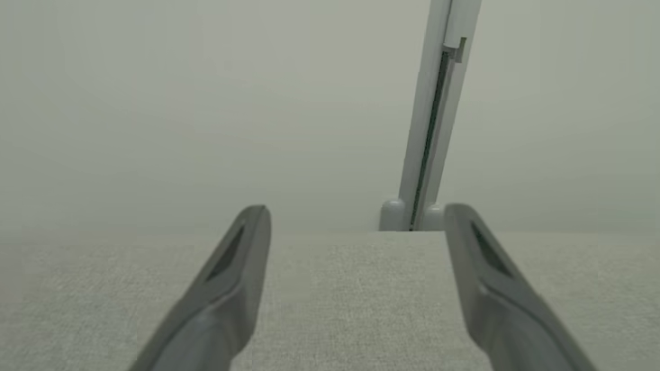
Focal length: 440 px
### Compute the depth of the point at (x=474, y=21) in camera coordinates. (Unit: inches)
23.5 inches

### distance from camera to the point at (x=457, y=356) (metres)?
0.254 metres

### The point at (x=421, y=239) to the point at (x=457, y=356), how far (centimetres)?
14.5 centimetres

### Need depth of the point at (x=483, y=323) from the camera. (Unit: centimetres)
7.8 centimetres

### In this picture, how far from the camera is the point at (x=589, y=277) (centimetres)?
34.0 centimetres

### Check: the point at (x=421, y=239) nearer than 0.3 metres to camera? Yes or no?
No

